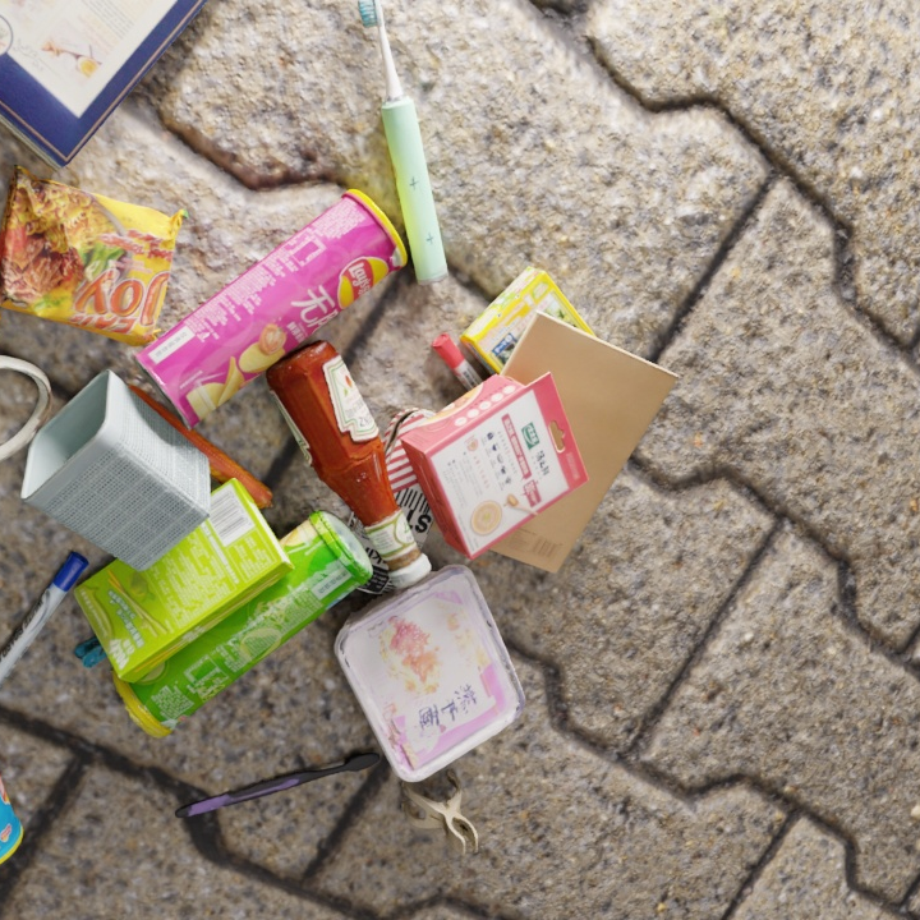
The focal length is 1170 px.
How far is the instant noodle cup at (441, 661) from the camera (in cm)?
103.0
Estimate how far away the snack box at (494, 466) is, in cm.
96.0
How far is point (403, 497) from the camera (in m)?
0.95
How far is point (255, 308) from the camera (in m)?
0.85
